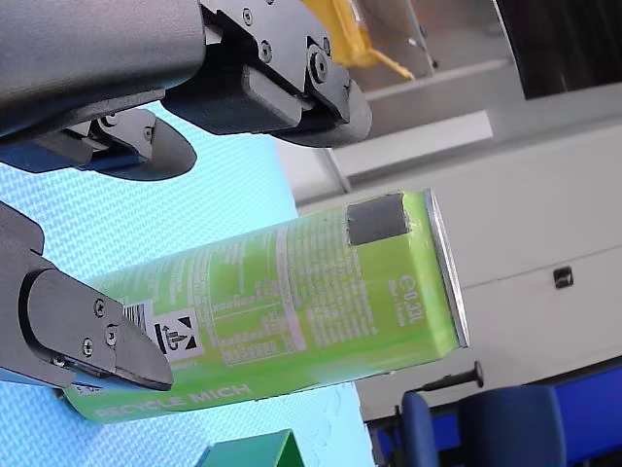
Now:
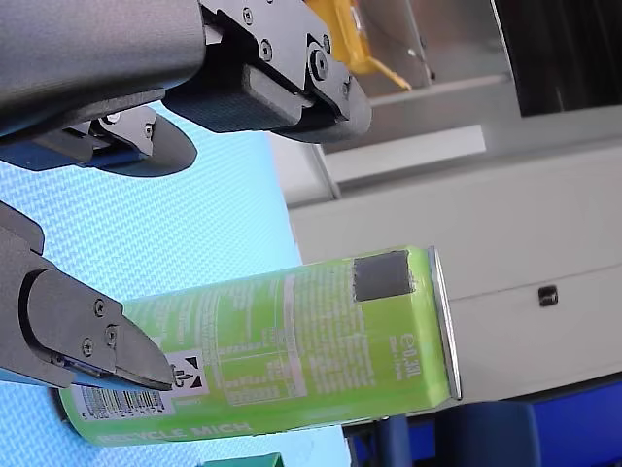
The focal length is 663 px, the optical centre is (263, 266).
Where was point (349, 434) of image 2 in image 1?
[373, 428]
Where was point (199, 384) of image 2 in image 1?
[194, 345]
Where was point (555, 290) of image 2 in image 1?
[570, 271]
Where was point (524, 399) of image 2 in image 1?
[545, 383]
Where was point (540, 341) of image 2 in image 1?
[558, 324]
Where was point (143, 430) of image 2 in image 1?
[140, 400]
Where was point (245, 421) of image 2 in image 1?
[244, 383]
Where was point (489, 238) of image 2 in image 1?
[501, 223]
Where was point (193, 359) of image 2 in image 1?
[186, 319]
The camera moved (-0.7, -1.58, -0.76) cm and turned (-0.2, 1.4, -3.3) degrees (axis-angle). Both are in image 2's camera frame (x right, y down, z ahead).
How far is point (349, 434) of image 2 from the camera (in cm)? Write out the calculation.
Same point in image 1: (373, 428)
Lens distortion: too large to triangulate
Depth ≈ 243.2 cm
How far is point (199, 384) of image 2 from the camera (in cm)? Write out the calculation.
Same point in image 1: (194, 345)
Lens distortion: small
Without the rotation = (194, 345) rotated by (0.2, -1.4, 3.3) degrees = (173, 338)
Parallax in y = 338 − 384 = -46 px
Pixels from centre = 338 − 266 = 72 px
Depth = (focal length × move down − pixels from centre × move ahead) ÷ parallax = (663 × (-1.58) − 72 × (-0.76)) ÷ (-46) = (-1047.54 − (-54.72)) ÷ (-46) = -992.82 ÷ (-46) = 21.6 cm
